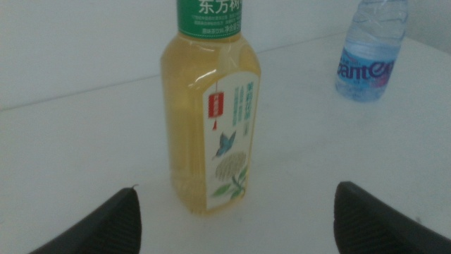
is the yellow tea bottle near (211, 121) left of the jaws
yes
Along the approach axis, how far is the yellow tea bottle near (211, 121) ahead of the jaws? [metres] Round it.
0.09
